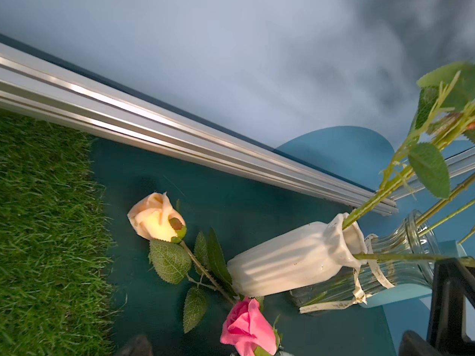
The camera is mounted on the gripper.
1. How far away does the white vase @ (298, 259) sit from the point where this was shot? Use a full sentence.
Measured from the camera, the white vase @ (298, 259) is 25.3 centimetres away.
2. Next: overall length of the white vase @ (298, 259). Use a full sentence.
The longest visible dimension of the white vase @ (298, 259) is 16.0 centimetres.
